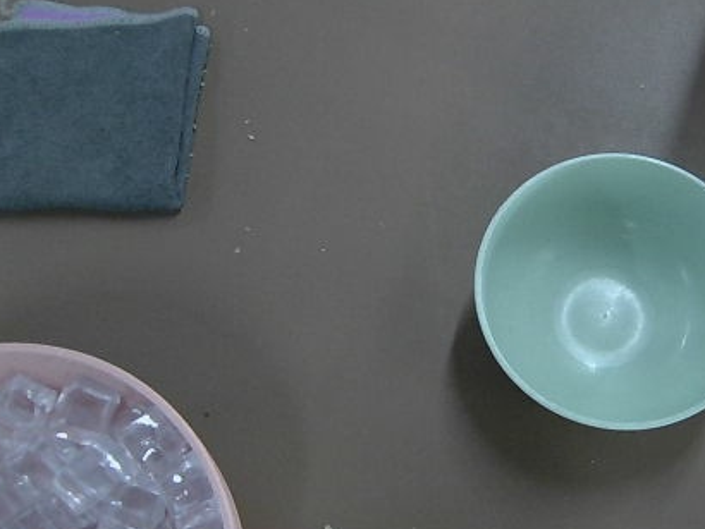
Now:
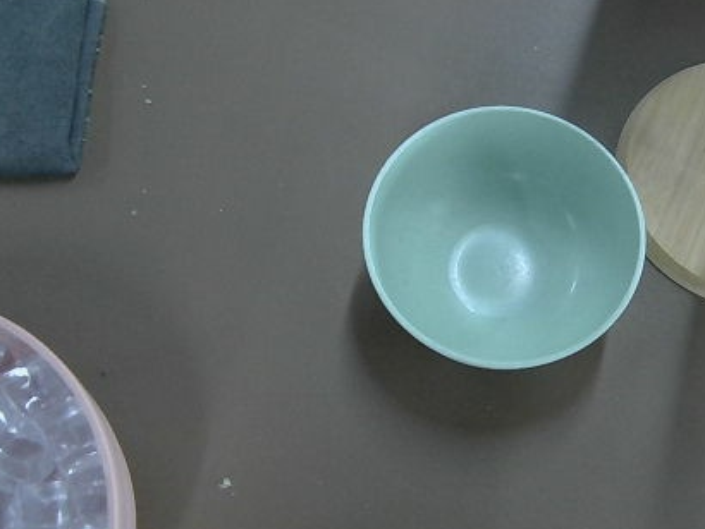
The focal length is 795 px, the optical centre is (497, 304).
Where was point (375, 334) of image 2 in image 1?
[477, 380]
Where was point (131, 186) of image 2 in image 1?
[234, 223]
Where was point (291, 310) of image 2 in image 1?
[393, 353]
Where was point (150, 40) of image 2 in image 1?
[253, 74]
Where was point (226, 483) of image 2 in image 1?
out of view
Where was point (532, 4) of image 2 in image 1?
[638, 39]
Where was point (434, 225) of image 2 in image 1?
[540, 272]
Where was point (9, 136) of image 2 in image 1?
[116, 171]
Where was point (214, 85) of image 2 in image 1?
[316, 120]
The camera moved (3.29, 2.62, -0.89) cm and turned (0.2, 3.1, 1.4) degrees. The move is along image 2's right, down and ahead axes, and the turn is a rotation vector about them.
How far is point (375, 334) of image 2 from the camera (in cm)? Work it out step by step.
In image 1: (477, 380)
Lens distortion: small
Without the rotation = (477, 380) rotated by (-0.2, -3.1, -1.4) degrees = (436, 384)
Parallax in x = 436 - 375 = 61 px
Pixels from centre = 436 - 497 = -61 px
Depth = (focal length × move right - pixels from centre × move ahead) / parallax = (795 × 3.29 - (-61) × (-0.89)) / 61 = (2615.55 - 54.29) / 61 = 2561.26 / 61 = 42.0 cm
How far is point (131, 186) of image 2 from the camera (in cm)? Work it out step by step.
In image 1: (234, 223)
Lens distortion: small
Without the rotation = (234, 223) rotated by (-0.2, -3.1, -1.4) degrees = (184, 231)
Parallax in x = 184 - 131 = 53 px
Pixels from centre = 184 - 497 = -313 px
Depth = (focal length × move right - pixels from centre × move ahead) / parallax = (795 × 3.29 - (-313) × (-0.89)) / 53 = (2615.55 - 278.57) / 53 = 2336.98 / 53 = 44.1 cm
